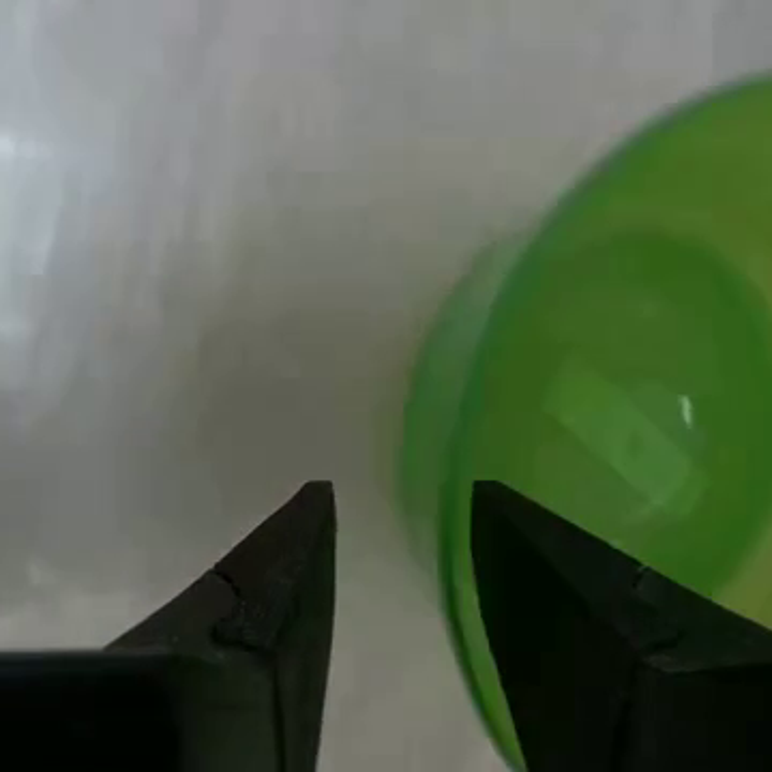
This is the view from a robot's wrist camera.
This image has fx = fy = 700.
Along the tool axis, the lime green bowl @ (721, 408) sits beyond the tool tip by 5.5 cm.
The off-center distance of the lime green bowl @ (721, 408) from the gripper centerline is 7.9 cm to the right.
